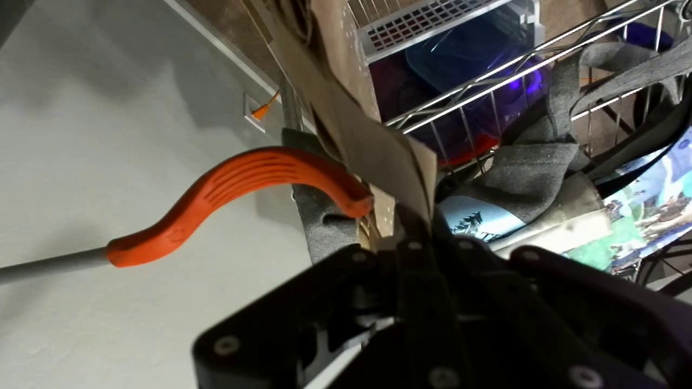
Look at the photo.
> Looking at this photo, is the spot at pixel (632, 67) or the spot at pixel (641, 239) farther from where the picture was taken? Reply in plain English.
the spot at pixel (641, 239)
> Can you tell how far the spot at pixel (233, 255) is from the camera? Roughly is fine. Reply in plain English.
Its depth is about 32 in.
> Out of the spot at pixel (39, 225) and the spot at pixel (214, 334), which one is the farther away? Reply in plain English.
The spot at pixel (39, 225) is the more distant one.
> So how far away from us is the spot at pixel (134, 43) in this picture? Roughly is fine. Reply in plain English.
The depth is 35 in.
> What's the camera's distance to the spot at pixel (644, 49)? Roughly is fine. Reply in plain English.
Looks like 13 in.
